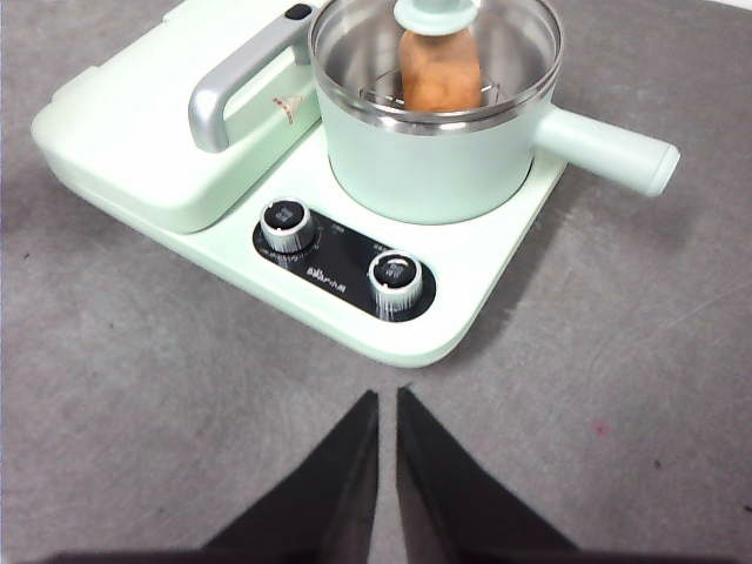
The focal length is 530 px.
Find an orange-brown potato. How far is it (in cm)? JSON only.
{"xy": [442, 81], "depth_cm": 32.9}
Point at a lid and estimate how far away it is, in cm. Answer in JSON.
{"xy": [113, 135], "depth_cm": 37.7}
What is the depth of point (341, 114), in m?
0.324
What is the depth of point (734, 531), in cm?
30.5
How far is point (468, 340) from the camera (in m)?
0.379
